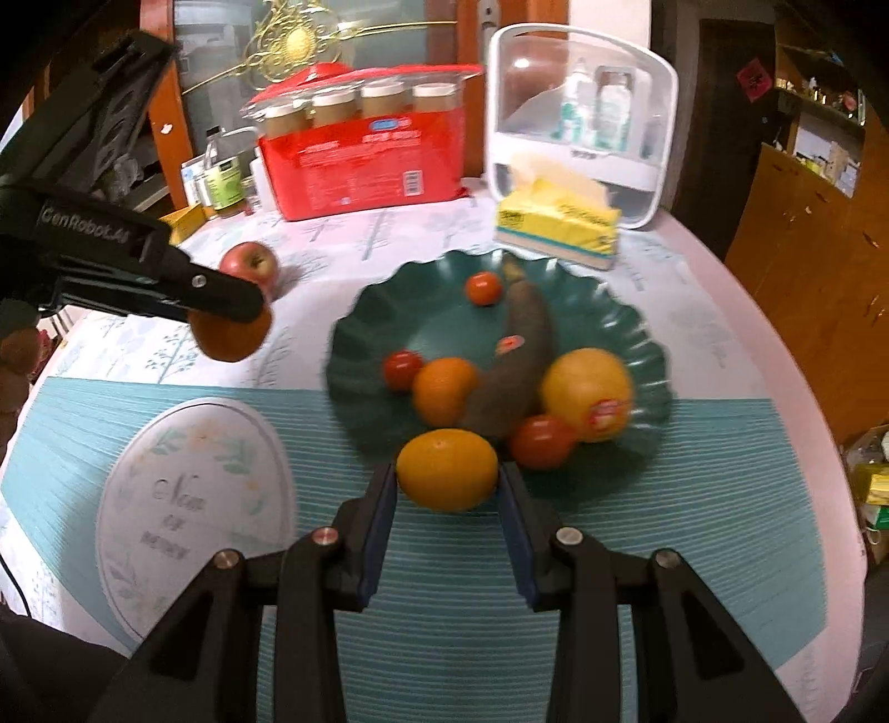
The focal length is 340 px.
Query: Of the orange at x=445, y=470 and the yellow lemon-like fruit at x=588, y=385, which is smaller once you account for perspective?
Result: The orange
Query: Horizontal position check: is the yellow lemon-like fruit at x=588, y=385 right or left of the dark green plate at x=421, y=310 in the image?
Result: Right
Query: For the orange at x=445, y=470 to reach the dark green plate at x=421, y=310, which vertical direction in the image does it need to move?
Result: Up
